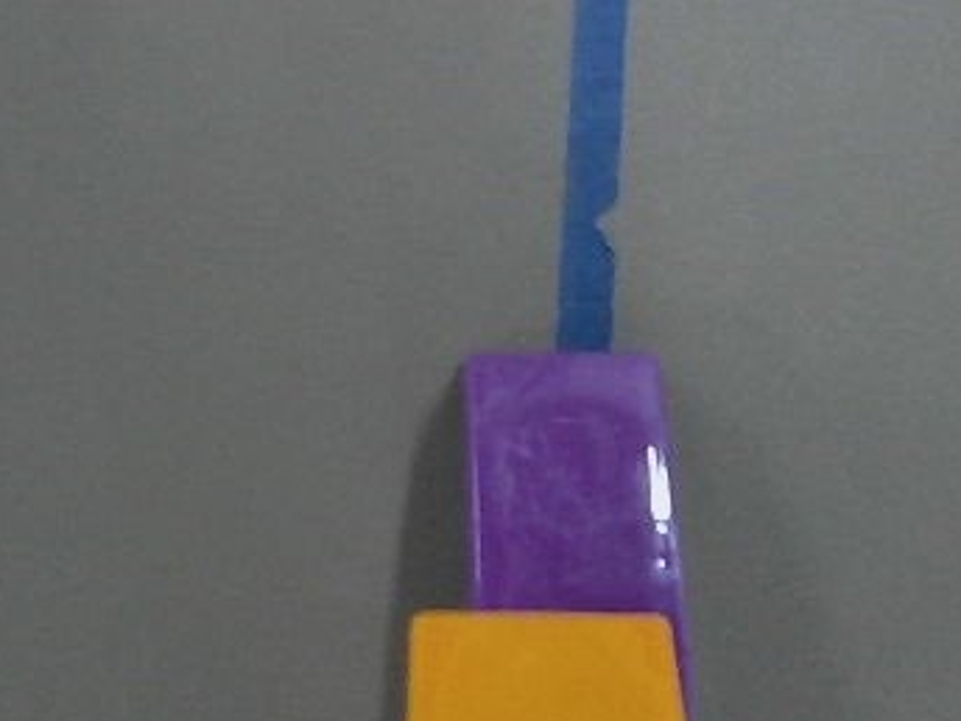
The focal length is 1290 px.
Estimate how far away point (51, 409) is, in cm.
22.2
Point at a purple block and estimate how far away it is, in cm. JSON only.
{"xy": [568, 442], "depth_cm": 19.9}
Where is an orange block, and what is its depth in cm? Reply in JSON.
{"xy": [543, 719], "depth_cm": 15.4}
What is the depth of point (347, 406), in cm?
22.3
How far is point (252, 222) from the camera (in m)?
0.228
